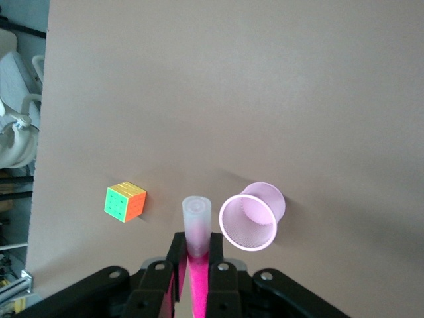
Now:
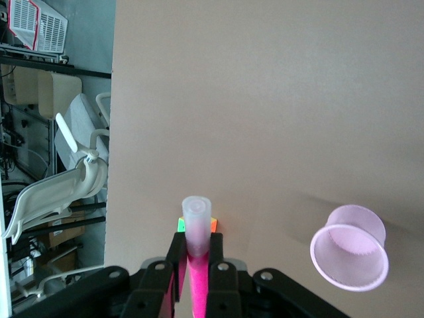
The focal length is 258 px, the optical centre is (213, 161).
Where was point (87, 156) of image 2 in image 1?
[17, 122]
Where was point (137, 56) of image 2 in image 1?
[76, 19]
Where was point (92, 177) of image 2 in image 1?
[22, 146]
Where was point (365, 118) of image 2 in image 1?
[277, 107]
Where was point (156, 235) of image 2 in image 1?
[86, 205]
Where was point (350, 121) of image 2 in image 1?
[266, 108]
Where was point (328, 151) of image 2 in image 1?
[247, 133]
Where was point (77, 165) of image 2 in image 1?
[4, 130]
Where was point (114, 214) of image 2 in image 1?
[43, 183]
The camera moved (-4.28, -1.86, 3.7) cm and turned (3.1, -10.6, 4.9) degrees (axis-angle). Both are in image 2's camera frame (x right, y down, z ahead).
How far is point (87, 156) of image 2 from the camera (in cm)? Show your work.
Same point in image 1: (17, 122)
Lens distortion: small
Without the rotation = (17, 122) rotated by (-3.1, 10.6, -4.9) degrees = (83, 153)
Disparity in x = 83 - 87 = -4 px, too small to triangulate
Estimated depth ≈ 118.0 cm
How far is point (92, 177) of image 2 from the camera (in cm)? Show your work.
Same point in image 1: (22, 146)
Lens distortion: small
Without the rotation = (22, 146) rotated by (-3.1, 10.6, -4.9) degrees = (88, 174)
Disparity in x = 88 - 92 = -4 px, too small to triangulate
Estimated depth ≈ 120.4 cm
